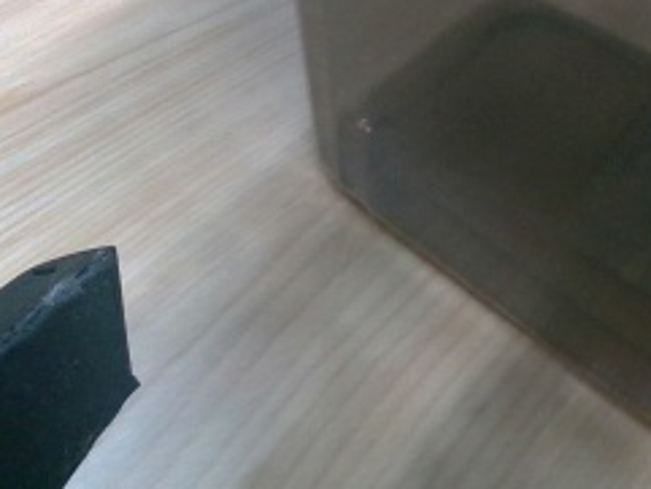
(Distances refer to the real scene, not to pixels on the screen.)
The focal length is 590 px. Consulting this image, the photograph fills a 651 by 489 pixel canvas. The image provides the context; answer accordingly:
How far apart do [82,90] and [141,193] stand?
1.87 inches

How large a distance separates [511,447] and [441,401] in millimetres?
19

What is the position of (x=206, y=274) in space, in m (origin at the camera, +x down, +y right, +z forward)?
(0.008, -0.032, 0.160)

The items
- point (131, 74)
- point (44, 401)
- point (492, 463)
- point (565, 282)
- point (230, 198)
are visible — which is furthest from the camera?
point (131, 74)

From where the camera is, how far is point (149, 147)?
18.2 cm

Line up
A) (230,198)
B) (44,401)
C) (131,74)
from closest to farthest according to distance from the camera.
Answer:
1. (44,401)
2. (230,198)
3. (131,74)

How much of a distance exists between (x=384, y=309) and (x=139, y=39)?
0.429ft

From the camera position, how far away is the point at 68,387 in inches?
2.98

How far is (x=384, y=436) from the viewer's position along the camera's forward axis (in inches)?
5.29

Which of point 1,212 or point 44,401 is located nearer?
point 44,401

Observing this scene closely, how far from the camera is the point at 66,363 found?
0.07 m

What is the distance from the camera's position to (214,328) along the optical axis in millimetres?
152

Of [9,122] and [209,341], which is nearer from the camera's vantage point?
[209,341]

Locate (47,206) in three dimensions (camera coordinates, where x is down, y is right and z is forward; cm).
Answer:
(-1.1, -7.9, 17.1)

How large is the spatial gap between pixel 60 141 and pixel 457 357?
0.13 m

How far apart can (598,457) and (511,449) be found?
0.02 m

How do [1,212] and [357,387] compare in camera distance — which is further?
[1,212]

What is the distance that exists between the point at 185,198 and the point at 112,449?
0.07 metres

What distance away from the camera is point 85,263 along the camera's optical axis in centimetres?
8.3

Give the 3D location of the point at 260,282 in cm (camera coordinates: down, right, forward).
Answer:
(1.0, -1.7, 15.8)

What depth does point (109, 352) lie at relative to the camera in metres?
0.09

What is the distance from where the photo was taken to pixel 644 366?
134 mm

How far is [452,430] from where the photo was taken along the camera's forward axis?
0.438 ft
